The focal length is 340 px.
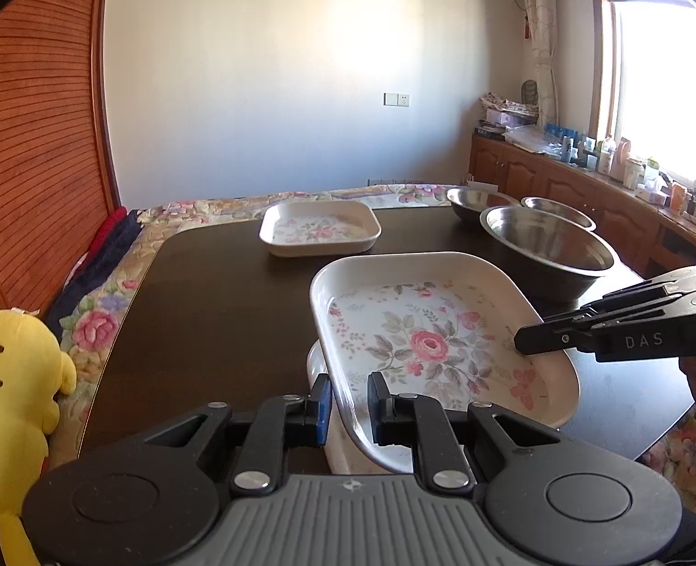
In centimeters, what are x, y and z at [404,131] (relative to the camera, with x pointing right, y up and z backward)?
(37.2, 102.0, -206.6)

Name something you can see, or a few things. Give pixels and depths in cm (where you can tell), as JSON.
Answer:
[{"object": "wooden slatted door", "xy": [39, 147]}, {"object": "dark table", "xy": [206, 315], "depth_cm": 29.3}, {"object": "cluttered wooden cabinet", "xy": [577, 174], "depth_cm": 128.3}, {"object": "floral bedspread", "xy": [102, 324], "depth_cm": 58.9}, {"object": "yellow plush toy", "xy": [21, 397]}]

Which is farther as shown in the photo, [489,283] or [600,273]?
[600,273]

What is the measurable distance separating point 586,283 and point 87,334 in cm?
84.7

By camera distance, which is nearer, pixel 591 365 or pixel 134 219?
pixel 591 365

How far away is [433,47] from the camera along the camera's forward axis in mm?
1775

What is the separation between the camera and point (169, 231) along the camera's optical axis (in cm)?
105.3

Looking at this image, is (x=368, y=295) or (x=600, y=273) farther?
(x=600, y=273)

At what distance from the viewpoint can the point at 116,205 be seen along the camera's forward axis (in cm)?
103.8

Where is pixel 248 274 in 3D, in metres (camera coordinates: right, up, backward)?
(-0.107, 0.009, -0.352)

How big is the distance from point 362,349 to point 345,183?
6.994 ft

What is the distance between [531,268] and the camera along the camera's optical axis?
0.289 m

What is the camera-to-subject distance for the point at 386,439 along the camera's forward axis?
9.3 cm

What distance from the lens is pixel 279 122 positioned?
1892 millimetres

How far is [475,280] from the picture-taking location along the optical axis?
21.0cm

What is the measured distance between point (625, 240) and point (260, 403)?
4.977 feet

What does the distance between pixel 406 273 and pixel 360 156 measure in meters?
2.072

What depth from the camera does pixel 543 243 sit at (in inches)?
15.16
